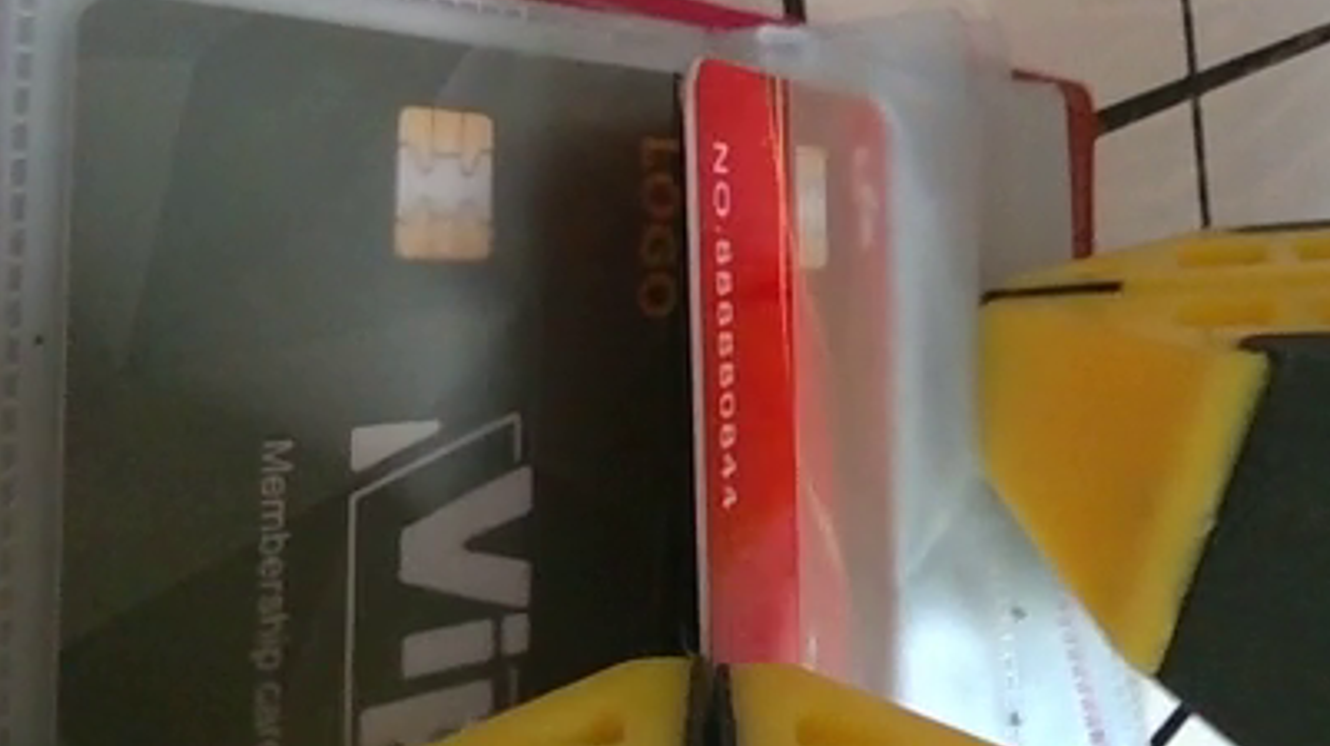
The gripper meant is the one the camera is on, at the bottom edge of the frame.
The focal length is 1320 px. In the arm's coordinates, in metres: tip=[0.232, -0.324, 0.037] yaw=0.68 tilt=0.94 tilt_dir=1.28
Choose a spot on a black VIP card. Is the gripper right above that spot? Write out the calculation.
Black VIP card: at (379, 502)
Where the gripper would land: (577, 681)
Gap right in the picture: about -0.017 m
Gap up in the picture: about 0.016 m
Picture right, in the arm's axes = (cos(yaw), sin(yaw)) = (cos(0.68), sin(0.68)) = (0.778, 0.629)
Picture up, in the arm's axes = (-sin(yaw), cos(yaw)) = (-0.629, 0.778)
Move = gap right * picture right + gap up * picture up = -0.017 * (0.778, 0.629) + 0.016 * (-0.629, 0.778) = (-0.023, 0.002) m
Goal = tip + move = (0.232, -0.324) + (-0.023, 0.002) = (0.209, -0.322) m
Distance to move = sqrt((-0.023)^2 + 0.002^2) = 0.023 m
Lined up (within 0.02 m)? 0.023 >= 0.02, so no
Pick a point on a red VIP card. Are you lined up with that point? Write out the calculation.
Red VIP card: at (791, 263)
Where the gripper would land: (577, 681)
Gap right in the picture: about 0.016 m
Gap up in the picture: about 0.032 m
Picture right, in the arm's axes = (cos(yaw), sin(yaw)) = (cos(0.68), sin(0.68)) = (0.778, 0.629)
Picture up, in the arm's axes = (-sin(yaw), cos(yaw)) = (-0.629, 0.778)
Move = gap right * picture right + gap up * picture up = 0.016 * (0.778, 0.629) + 0.032 * (-0.629, 0.778) = (-0.008, 0.035) m
Goal = tip + move = (0.232, -0.324) + (-0.008, 0.035) = (0.224, -0.289) m
Distance to move = sqrt((-0.008)^2 + 0.035^2) = 0.036 m
Lined up (within 0.02 m)? 0.036 >= 0.02, so no
